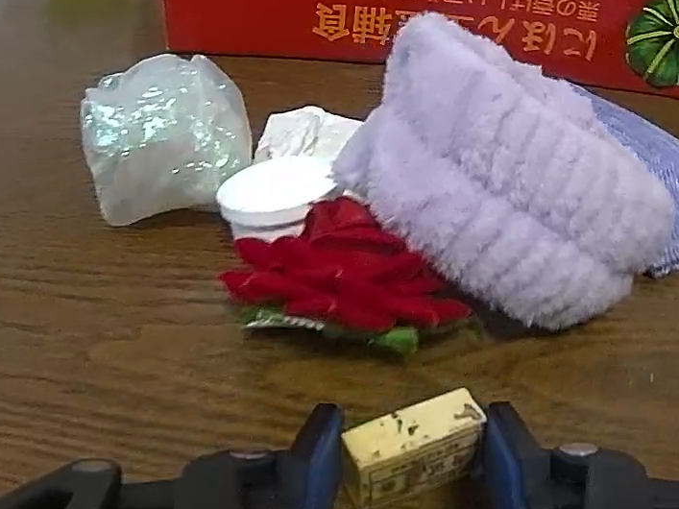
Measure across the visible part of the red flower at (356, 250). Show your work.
Real span ~ 3.0 cm
Edges: (339, 323), (366, 209)
Span in pixels = sqrt((366 - 339)**2 + (323 - 209)**2) = 117 px
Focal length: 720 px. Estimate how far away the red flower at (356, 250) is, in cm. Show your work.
Depth = focal length * real span / span in pixels = 720 * 3.0 / 117 = 18.5 cm
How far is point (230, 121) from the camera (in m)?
0.240
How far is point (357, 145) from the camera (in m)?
0.184
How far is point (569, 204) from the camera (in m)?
0.180
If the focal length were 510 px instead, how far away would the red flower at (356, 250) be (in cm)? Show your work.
Depth = focal length * real span / span in pixels = 510 * 3.0 / 117 = 13.1 cm
